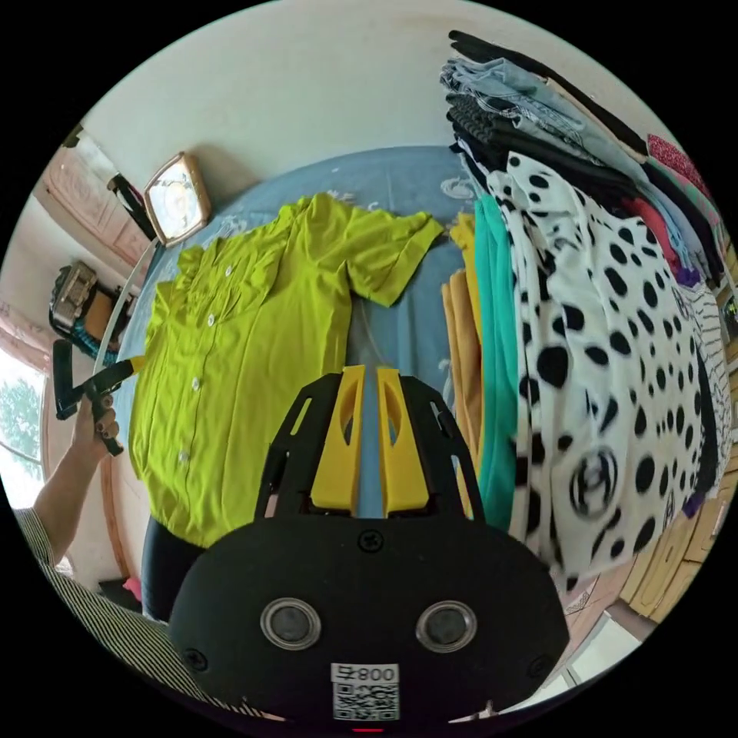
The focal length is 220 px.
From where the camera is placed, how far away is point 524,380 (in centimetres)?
12.6

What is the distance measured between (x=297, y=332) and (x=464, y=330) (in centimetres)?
23.1

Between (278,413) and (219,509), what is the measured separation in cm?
19.1

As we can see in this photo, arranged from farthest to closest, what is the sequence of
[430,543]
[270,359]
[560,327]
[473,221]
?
[270,359], [473,221], [560,327], [430,543]

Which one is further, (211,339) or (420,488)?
(211,339)

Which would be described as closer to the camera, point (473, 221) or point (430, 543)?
point (430, 543)

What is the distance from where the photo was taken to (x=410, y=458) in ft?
0.235

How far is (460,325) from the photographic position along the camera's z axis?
232 millimetres

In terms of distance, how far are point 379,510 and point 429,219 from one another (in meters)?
0.445

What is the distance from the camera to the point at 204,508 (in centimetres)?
24.8

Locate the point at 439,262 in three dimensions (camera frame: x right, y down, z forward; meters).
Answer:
(0.105, -0.175, 0.296)

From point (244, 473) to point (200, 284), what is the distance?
500 mm

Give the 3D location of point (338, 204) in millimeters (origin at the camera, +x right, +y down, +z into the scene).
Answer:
(-71, -369, 376)

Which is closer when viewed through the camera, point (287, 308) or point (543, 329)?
point (543, 329)

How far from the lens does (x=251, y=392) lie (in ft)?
0.966

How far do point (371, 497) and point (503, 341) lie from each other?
0.206 m

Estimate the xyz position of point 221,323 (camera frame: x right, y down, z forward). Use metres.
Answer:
(-0.301, -0.106, 0.365)

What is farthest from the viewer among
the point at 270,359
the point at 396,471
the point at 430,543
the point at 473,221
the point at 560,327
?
the point at 270,359

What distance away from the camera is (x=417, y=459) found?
0.071 m

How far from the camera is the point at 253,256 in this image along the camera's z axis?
0.405m

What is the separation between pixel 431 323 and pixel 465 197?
330mm

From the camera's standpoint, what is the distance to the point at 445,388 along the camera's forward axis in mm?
244

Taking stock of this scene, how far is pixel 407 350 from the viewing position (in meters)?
0.268
